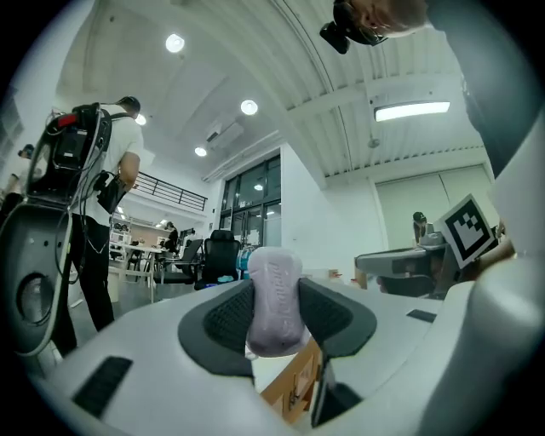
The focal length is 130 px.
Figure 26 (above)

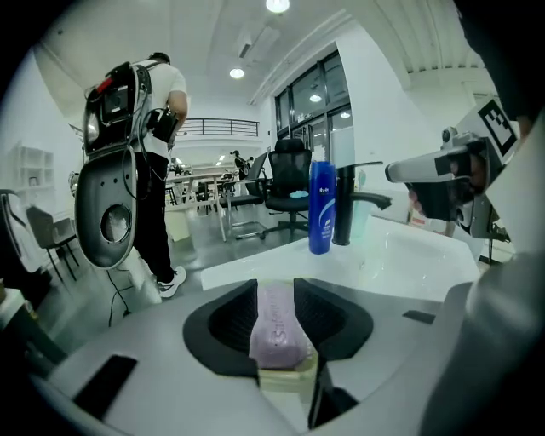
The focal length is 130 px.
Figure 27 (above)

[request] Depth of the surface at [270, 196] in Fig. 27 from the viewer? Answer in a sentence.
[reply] The depth at the surface at [270, 196] in Fig. 27 is 1.46 m.
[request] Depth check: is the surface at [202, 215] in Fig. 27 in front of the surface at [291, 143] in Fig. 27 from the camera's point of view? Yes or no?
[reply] No.
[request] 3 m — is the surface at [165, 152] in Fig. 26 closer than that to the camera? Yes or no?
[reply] No.
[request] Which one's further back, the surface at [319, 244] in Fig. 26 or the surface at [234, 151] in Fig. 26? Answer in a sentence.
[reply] Comparing the surface at [234, 151] in Fig. 26 and the surface at [319, 244] in Fig. 26, the more distant object is the surface at [234, 151] in Fig. 26.
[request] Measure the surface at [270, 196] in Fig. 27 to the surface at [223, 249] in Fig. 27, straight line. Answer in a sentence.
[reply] A straight line from the surface at [270, 196] in Fig. 27 to the surface at [223, 249] in Fig. 27 would be 0.77 m long.
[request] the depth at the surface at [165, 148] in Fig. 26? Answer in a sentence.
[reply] The surface at [165, 148] in Fig. 26 has a depth from the camera of 4.16 m.
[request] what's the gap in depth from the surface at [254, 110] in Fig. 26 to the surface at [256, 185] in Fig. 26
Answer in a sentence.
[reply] How much farther the surface at [256, 185] in Fig. 26 is than the surface at [254, 110] in Fig. 26 from the camera: 1.74 m.
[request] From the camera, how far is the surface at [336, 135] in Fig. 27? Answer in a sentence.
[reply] The depth at the surface at [336, 135] in Fig. 27 is 2.79 m.
